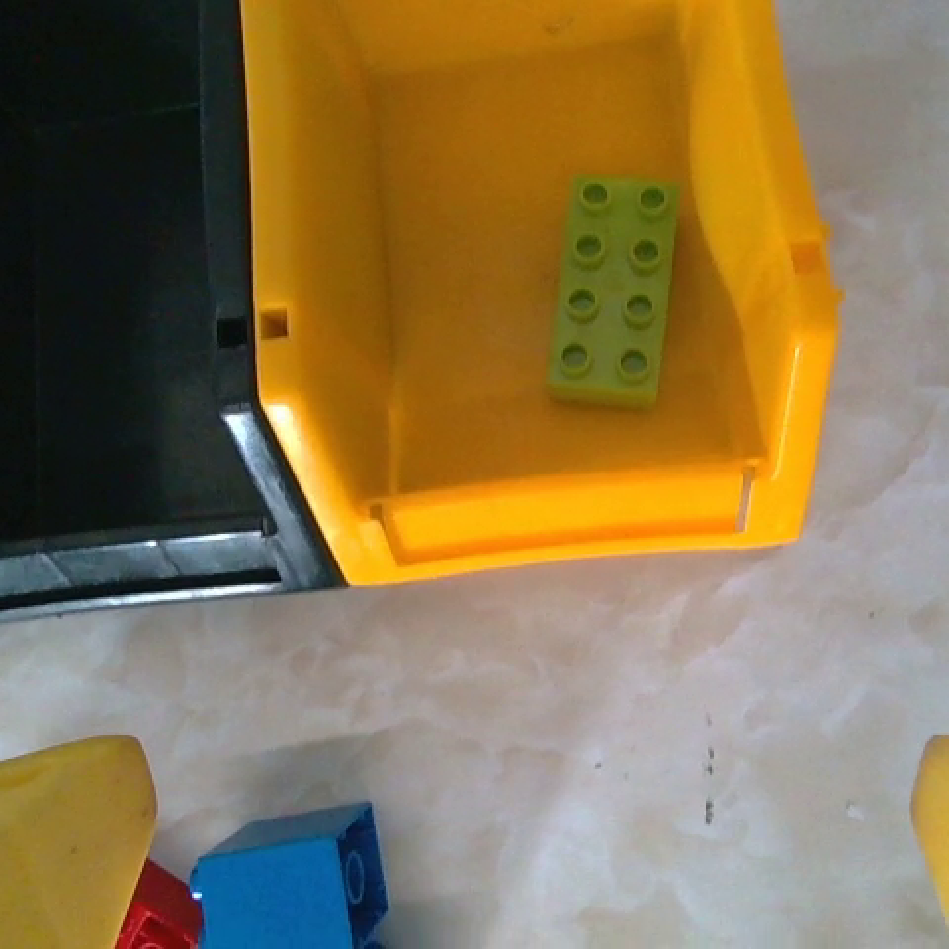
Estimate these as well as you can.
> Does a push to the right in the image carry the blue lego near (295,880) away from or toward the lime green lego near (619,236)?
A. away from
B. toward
B
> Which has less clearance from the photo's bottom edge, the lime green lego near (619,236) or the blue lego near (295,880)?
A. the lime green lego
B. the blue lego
B
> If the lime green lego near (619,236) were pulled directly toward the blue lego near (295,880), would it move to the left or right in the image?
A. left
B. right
A
